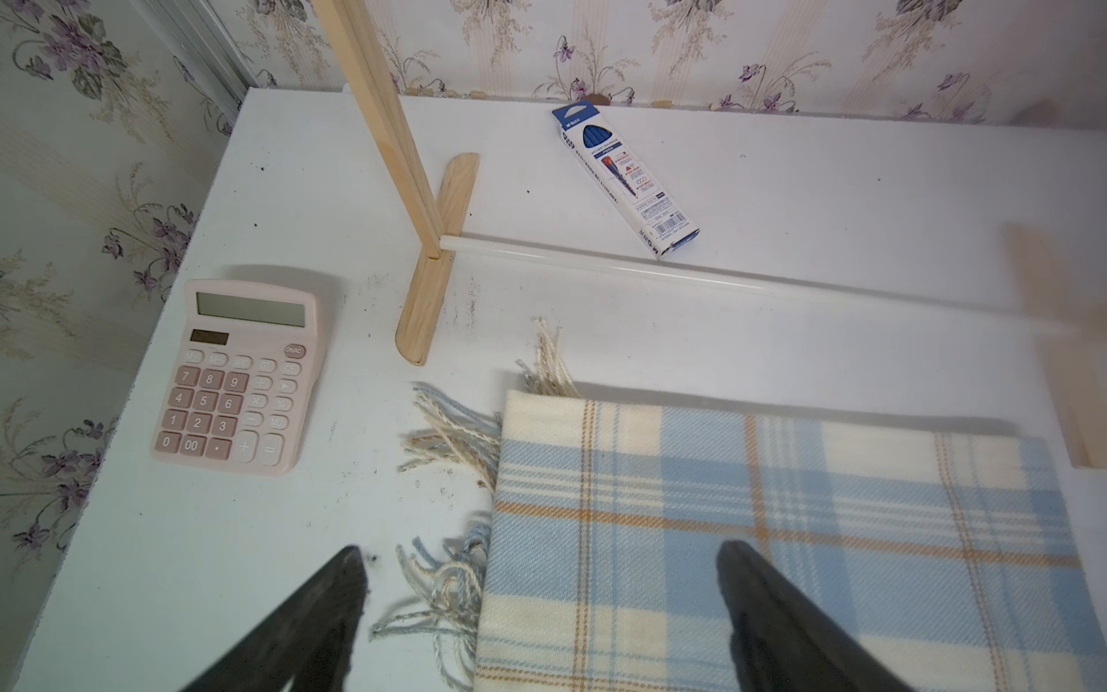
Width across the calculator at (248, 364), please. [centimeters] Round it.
Somewhere near 12 centimeters.

